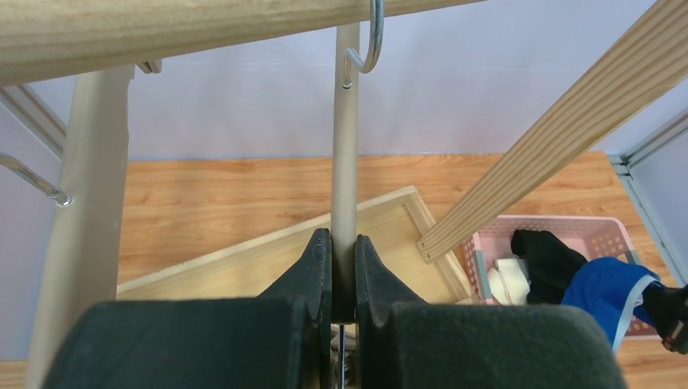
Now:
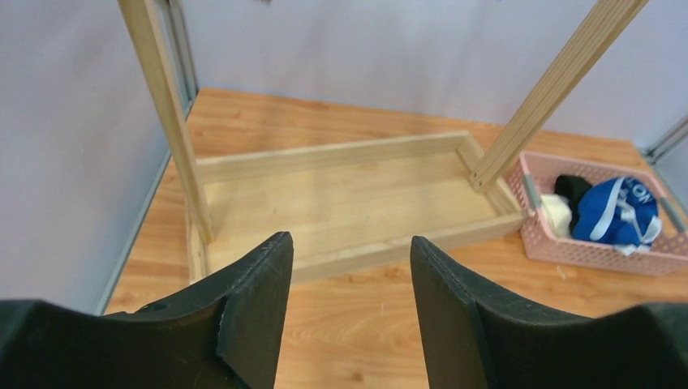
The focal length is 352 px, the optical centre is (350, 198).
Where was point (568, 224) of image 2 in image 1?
[525, 297]
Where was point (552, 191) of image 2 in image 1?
[510, 246]
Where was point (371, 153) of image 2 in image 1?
[303, 235]
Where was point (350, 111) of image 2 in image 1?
[281, 167]
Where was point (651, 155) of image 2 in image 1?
[625, 163]
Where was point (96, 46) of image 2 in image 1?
out of view
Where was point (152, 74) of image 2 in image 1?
out of view
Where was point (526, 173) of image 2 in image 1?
[478, 249]
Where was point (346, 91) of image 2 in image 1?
[271, 145]
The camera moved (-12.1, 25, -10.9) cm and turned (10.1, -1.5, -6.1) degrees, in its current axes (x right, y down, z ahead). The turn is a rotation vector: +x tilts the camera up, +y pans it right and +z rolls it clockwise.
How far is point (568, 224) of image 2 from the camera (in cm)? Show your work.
In image 1: (525, 297)
Lens distortion: small
Without the rotation = (525, 297) rotated by (-10.1, 1.5, 6.1) degrees = (534, 391)
Parallax in y = 391 - 224 = 167 px
Pixels from centre = 391 - 198 = 193 px
Depth = (focal length * move down - pixels from centre * move ahead) / parallax = (352 * 25 - 193 * (-10.9)) / 167 = (8800 - (-2103.7)) / 167 = 10903.7 / 167 = 65.3 cm
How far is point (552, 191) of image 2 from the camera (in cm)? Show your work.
In image 1: (510, 246)
Lens distortion: small
Without the rotation = (510, 246) rotated by (-10.1, 1.5, 6.1) degrees = (519, 331)
Parallax in y = 331 - 191 = 140 px
Pixels from centre = 331 - 198 = 133 px
Depth = (focal length * move down - pixels from centre * move ahead) / parallax = (352 * 25 - 133 * (-10.9)) / 140 = (8800 - (-1449.7)) / 140 = 10249.7 / 140 = 73.2 cm
